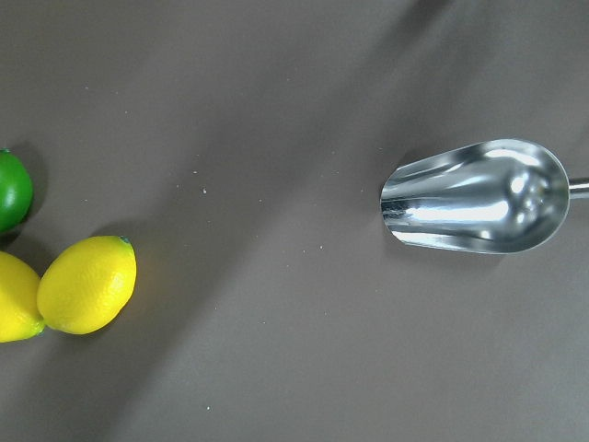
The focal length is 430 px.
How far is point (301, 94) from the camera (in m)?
0.387
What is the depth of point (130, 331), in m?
0.388
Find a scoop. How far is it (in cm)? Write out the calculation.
Location: (490, 197)
Edges: (484, 142), (484, 252)
Size in pixels = 252 - 142 = 110 px
Real size: about 9.6 cm
Distance = focal length * real size / size in pixels = 430 * 9.6 / 110 = 37.5 cm
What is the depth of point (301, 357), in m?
0.391
